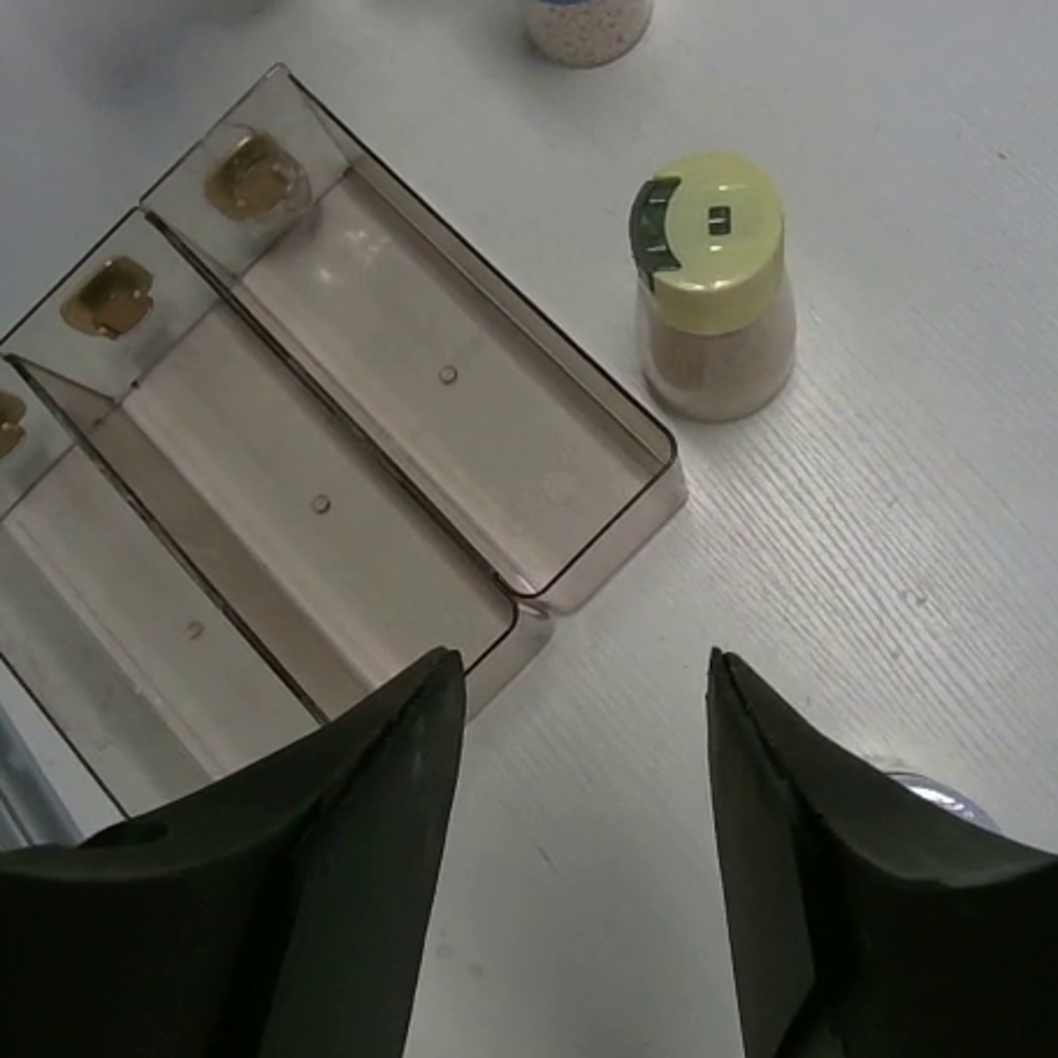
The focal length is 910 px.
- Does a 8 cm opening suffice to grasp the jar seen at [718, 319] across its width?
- Yep
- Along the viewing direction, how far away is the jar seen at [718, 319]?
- 29.0 cm
